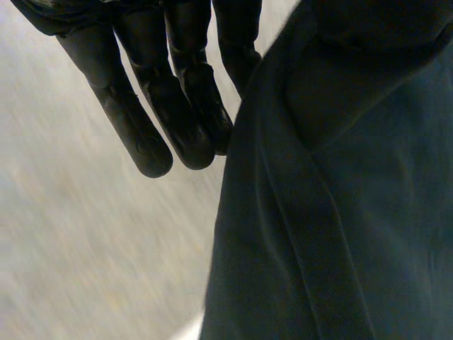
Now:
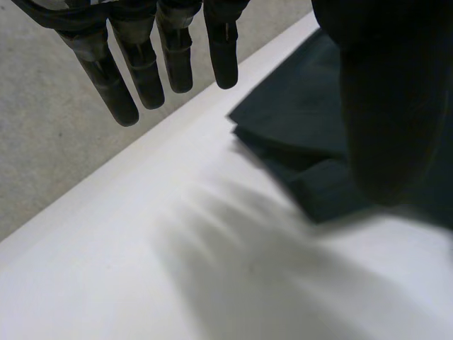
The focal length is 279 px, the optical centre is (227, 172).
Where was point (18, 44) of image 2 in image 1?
[145, 215]
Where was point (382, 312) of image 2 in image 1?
out of view
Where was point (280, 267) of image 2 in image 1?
out of view
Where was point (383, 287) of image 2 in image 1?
out of view
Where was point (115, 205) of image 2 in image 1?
out of view
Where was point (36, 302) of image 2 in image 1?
out of view
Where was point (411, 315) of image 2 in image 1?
out of view
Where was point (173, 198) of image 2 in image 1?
out of view
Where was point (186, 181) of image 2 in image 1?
out of view
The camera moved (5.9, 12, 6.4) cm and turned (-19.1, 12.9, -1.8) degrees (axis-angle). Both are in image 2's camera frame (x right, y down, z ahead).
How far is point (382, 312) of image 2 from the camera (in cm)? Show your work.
Match in image 1: out of view, so can't triangulate
Depth ≈ 19.5 cm
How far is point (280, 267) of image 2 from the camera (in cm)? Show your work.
Match in image 1: out of view, so can't triangulate
Depth ≈ 25.1 cm
